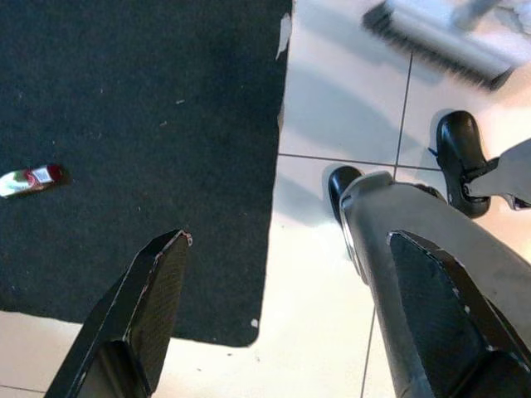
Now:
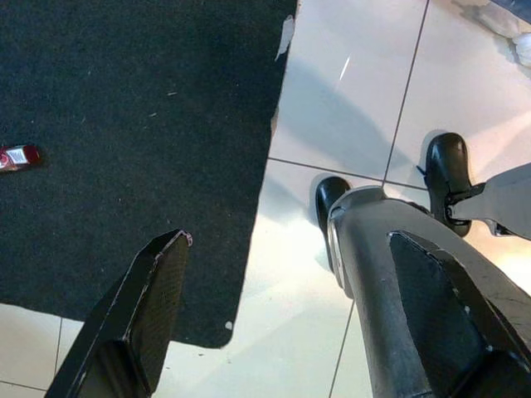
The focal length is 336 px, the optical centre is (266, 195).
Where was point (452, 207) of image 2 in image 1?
[468, 185]
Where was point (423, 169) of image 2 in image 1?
[434, 150]
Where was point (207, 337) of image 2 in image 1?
[234, 336]
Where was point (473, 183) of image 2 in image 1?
[487, 158]
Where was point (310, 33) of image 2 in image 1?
[308, 29]
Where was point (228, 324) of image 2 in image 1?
[254, 322]
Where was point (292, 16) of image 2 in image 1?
[289, 14]
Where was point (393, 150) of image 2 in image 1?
[402, 134]
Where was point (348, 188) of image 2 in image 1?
[358, 176]
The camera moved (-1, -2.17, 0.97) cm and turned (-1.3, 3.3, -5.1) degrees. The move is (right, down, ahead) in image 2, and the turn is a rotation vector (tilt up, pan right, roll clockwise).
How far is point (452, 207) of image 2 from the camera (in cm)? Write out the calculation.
Match in image 1: (468, 185)
Lens distortion: small
Without the rotation = (468, 185) rotated by (1.3, -3.3, 5.1) degrees = (443, 194)
Disparity in y = 194 - 207 = -13 px
Pixels from centre = 194 - 195 = -1 px
Depth = (focal length · move down - pixels from centre · move ahead) / disparity = (336 · (-2.17) - (-1) · 0.97) / (-13) = (-729.12 - (-0.97)) / (-13) = -728.15 / (-13) = 56.0 cm
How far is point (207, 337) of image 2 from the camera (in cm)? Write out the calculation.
Match in image 1: (234, 336)
Lens distortion: small
Without the rotation = (234, 336) rotated by (1.3, -3.3, 5.1) degrees = (203, 324)
Disparity in y = 324 - 337 = -13 px
Pixels from centre = 324 - 195 = 129 px
Depth = (focal length · move down - pixels from centre · move ahead) / disparity = (336 · (-2.17) - 129 · 0.97) / (-13) = (-729.12 - 125.13) / (-13) = -854.25 / (-13) = 65.7 cm
